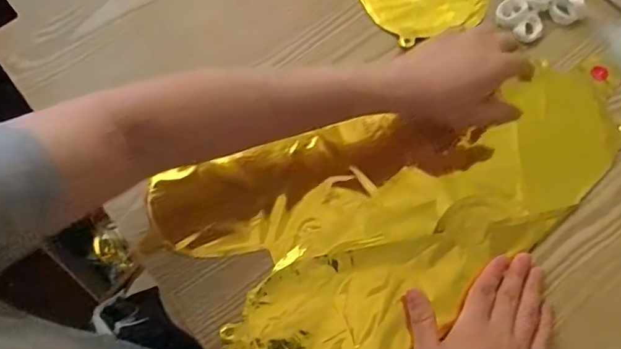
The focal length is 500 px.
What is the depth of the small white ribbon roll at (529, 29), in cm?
46.8
